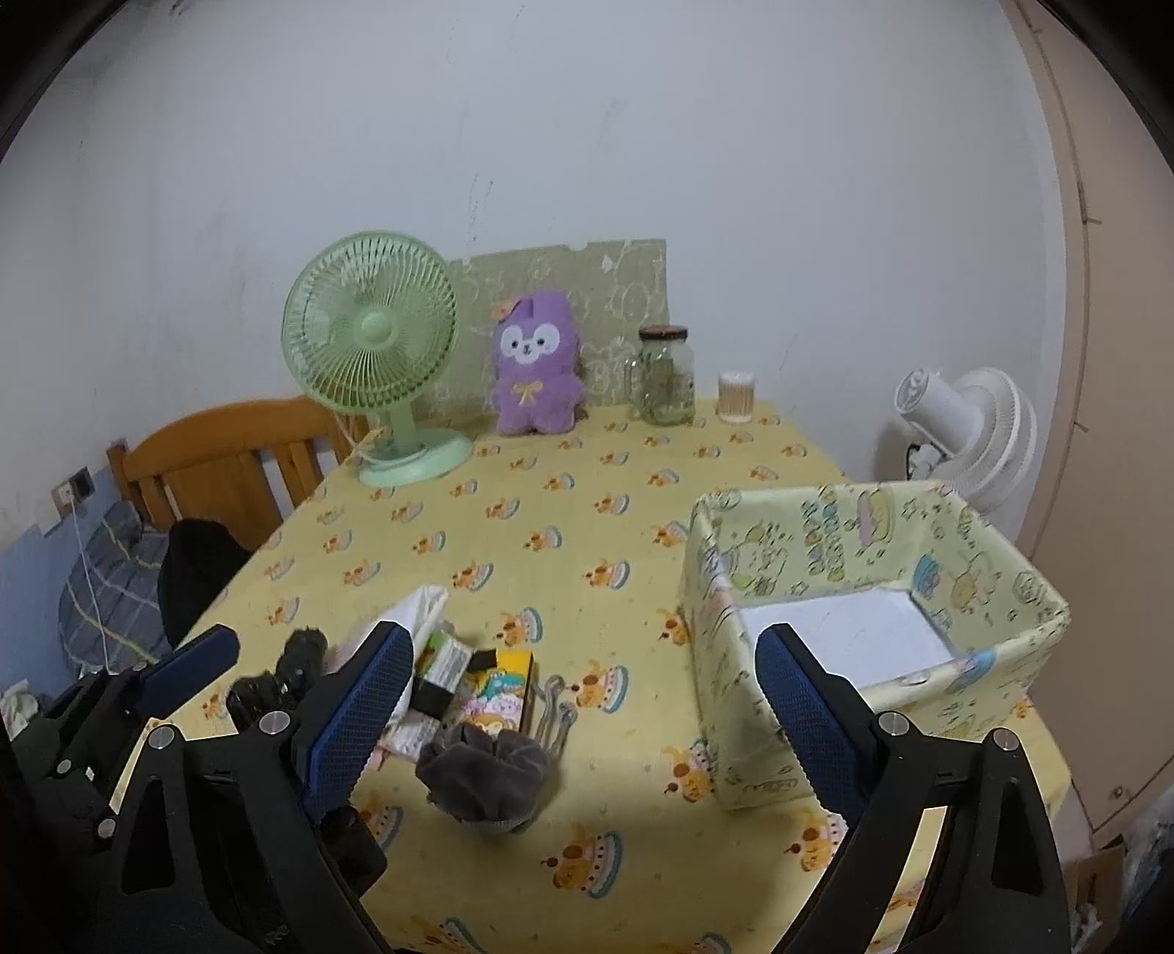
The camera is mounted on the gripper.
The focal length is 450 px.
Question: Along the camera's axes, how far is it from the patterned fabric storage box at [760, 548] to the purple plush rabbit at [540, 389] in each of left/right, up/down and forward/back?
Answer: left by 6.8 inches; up by 7.5 inches; forward by 14.2 inches

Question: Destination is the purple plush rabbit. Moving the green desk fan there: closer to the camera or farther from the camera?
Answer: farther

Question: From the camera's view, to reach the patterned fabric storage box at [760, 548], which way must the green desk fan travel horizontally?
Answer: right

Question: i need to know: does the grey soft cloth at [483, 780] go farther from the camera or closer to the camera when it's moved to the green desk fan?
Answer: farther

